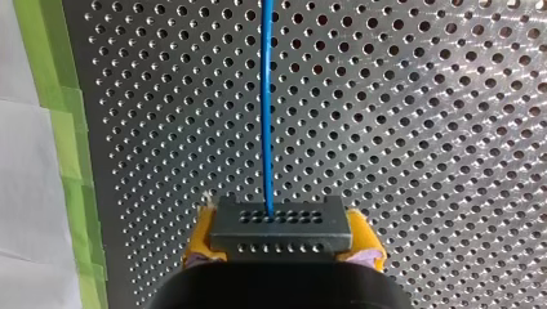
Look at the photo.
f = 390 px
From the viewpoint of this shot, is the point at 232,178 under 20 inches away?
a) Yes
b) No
a)
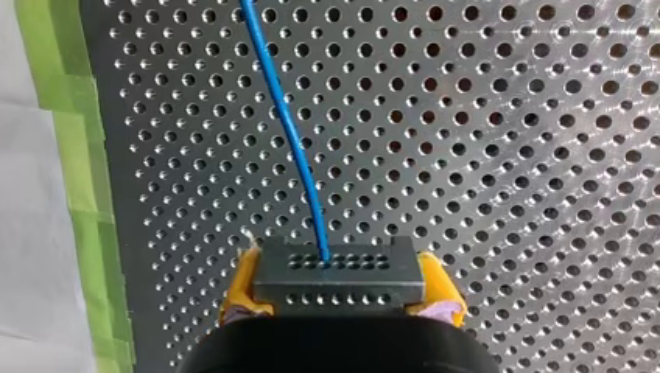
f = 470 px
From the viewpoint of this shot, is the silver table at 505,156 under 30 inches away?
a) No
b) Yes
b)
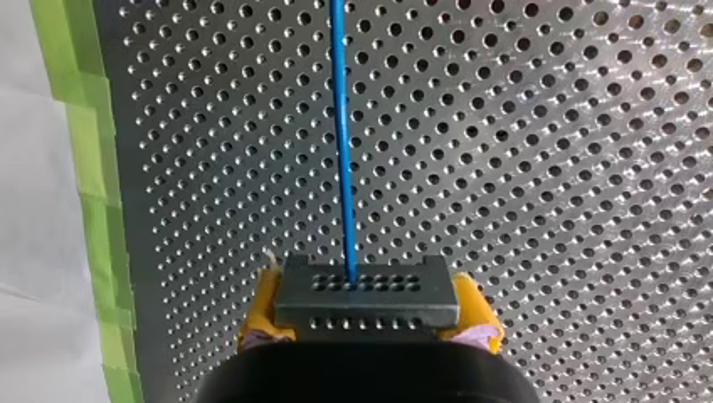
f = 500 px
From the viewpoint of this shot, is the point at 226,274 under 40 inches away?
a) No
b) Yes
b)
